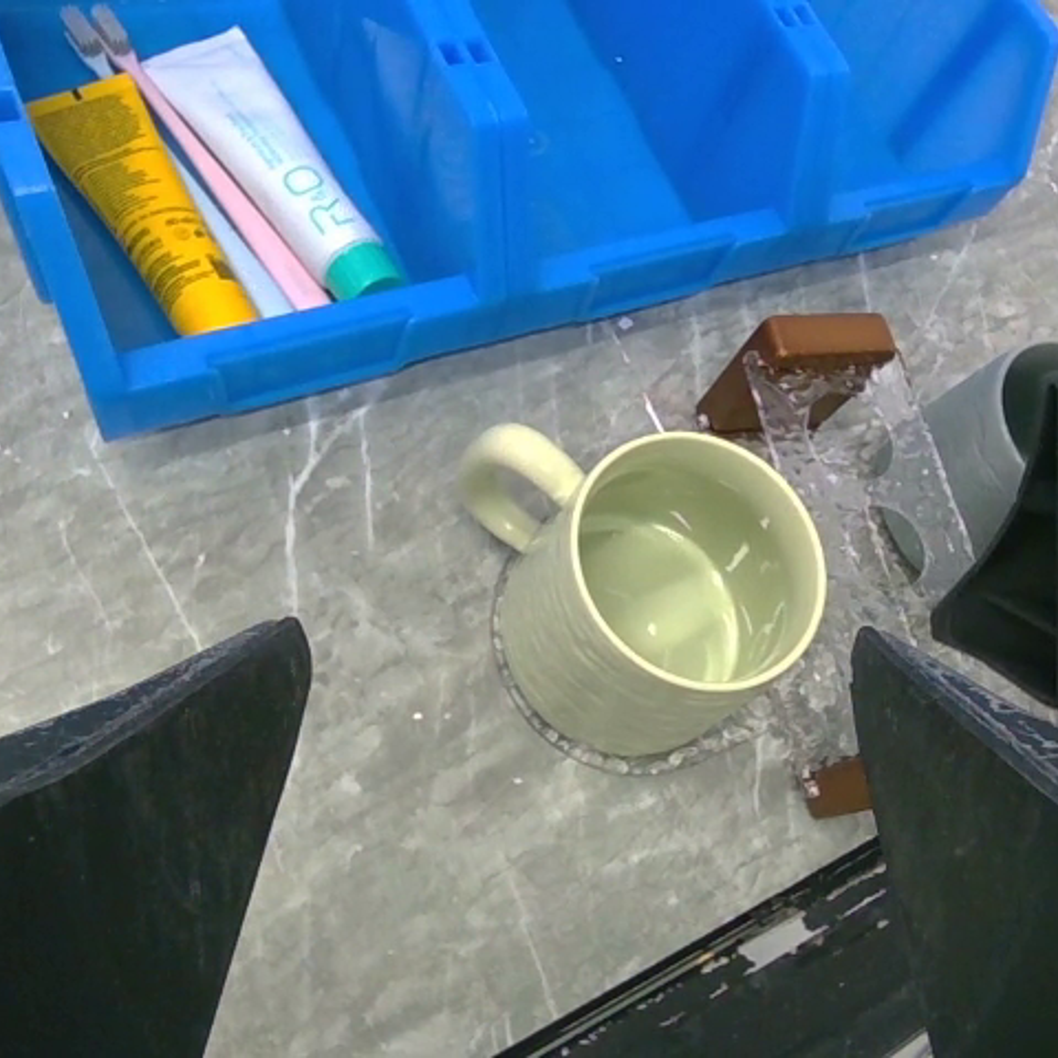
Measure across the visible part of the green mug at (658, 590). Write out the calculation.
Real size ~ 11.4 cm
Endpoints: (505, 590), (825, 590)
Size in the image = 825 - 505 = 320 px
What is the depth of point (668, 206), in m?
0.486
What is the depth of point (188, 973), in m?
0.109
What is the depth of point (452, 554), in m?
0.383
